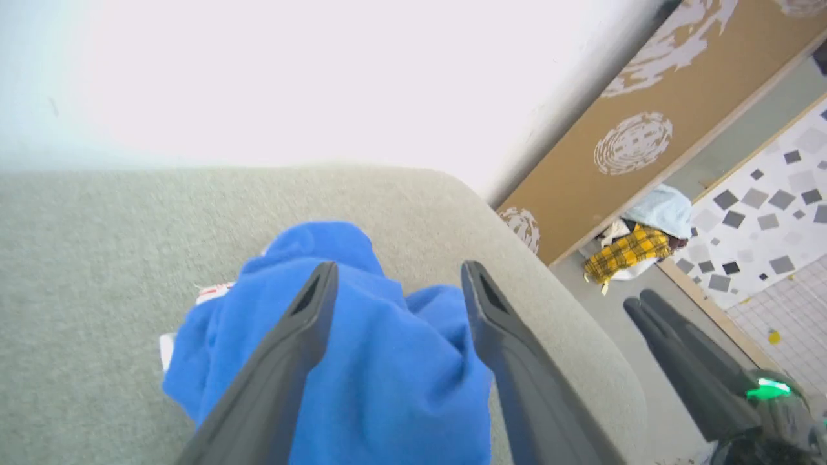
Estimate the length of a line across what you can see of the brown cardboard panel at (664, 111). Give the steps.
Real span ≈ 23.4 cm
Edges: (626, 68), (693, 145)
Span in pixels = √((693 − 626)² + (145 − 68)²) = 102 px
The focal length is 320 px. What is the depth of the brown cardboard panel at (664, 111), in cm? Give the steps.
Distance = focal length × real span / span in pixels = 320 × 23.4 / 102 = 73.4 cm
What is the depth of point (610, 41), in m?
0.721
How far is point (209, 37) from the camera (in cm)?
32.3
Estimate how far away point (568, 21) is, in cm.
58.9
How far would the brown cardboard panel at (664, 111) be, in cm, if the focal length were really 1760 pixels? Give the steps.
Distance = focal length × real span / span in pixels = 1760 × 23.4 / 102 = 403.8 cm
